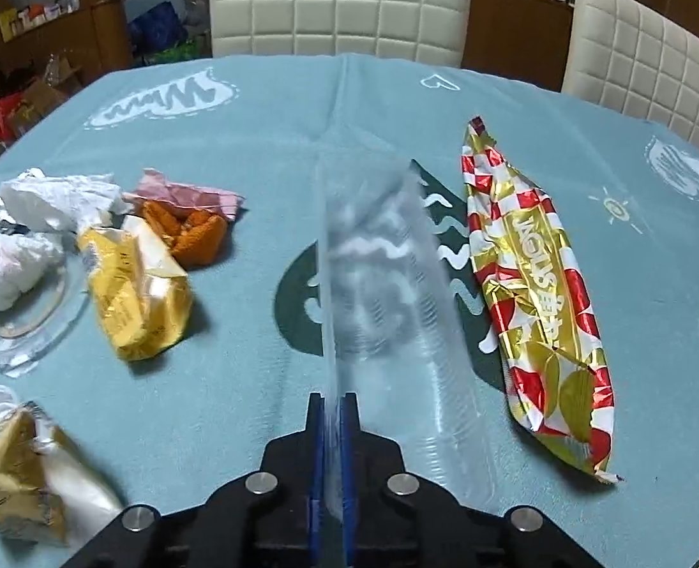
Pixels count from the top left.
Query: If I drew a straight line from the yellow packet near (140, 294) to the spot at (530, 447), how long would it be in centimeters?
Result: 16.6
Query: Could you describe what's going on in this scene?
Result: A dark two-fingered gripper reaches over a table covered with a blue-green cloth that has white doodle-like drawings. Crumpled wrappers and white tissue-like scraps lie on the left, with a clear plastic tray in the middle and a shiny red, white and gold wrapper on the right. Pale, quilted chair backs stand behind the table.
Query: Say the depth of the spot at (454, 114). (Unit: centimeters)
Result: 32.5
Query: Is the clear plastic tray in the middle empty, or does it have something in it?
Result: The clear plastic tray looks empty.
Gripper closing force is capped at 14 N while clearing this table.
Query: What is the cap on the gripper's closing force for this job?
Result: The gripper's closing force is capped at 14 N.
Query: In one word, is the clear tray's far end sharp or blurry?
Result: Blurry
